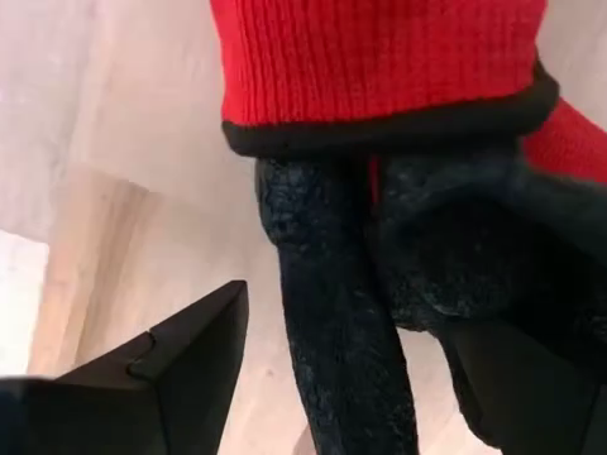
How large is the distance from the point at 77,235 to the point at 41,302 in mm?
27

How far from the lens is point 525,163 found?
2.32 inches

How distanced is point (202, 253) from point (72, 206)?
0.037m

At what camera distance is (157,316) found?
0.415 feet

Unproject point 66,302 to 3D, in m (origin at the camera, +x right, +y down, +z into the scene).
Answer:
(-0.071, 0.023, 0.124)

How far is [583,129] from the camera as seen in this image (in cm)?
6.9

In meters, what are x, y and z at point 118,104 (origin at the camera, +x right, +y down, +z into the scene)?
(-0.046, -0.031, 0.103)

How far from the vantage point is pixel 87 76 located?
101mm

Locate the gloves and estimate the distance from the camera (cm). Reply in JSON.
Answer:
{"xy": [412, 152], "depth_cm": 6.1}

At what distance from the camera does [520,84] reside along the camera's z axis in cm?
5.6

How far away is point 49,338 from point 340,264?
0.108 m

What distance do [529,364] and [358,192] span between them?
43 mm

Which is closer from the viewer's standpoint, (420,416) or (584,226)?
(584,226)

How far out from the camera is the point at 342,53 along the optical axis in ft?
0.187

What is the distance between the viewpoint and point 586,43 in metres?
0.099

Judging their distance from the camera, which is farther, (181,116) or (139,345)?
(181,116)

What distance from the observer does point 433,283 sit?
0.221 feet

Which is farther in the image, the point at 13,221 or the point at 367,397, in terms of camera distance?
the point at 13,221
